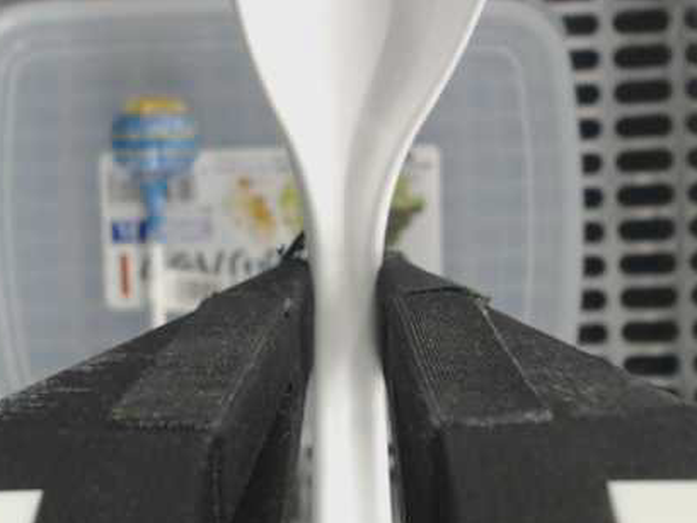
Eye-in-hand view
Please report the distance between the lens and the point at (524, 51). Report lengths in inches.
approximately 14.3 inches
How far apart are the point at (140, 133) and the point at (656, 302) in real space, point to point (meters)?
approximately 0.236 meters
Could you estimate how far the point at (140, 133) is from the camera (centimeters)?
approximately 34.0 centimeters
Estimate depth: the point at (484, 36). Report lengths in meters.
approximately 0.365 meters
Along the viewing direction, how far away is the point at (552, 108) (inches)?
approximately 14.3 inches
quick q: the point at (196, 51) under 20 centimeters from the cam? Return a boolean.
false
